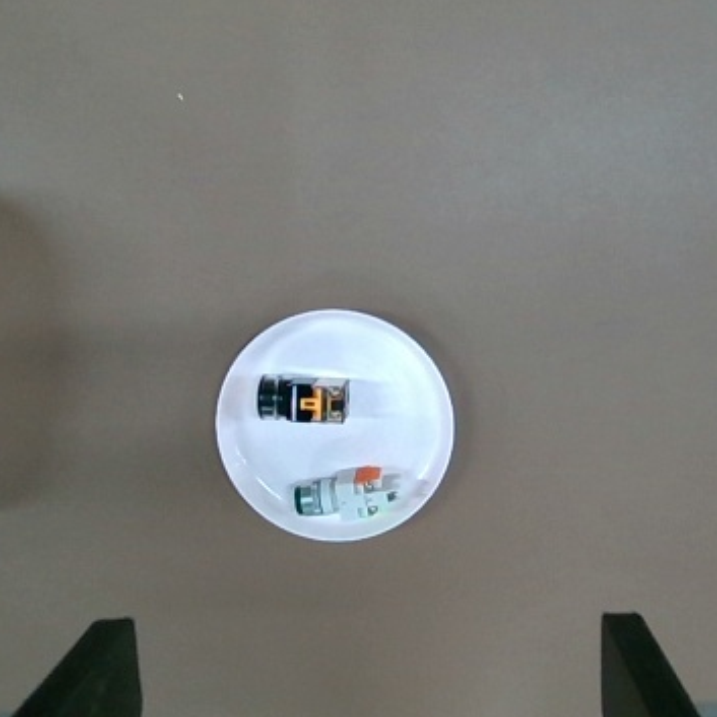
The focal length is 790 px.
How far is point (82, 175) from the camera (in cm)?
60.0
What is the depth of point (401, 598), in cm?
64.5
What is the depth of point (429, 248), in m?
0.604
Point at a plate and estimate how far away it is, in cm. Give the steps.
Location: (397, 427)
Edge pixels: (216, 426), (453, 426)
Size in the image = 453 - 216 = 237 px
Real size: about 18.5 cm
Distance from the camera = focal length * real size / size in the image = 790 * 18.5 / 237 = 61.7 cm
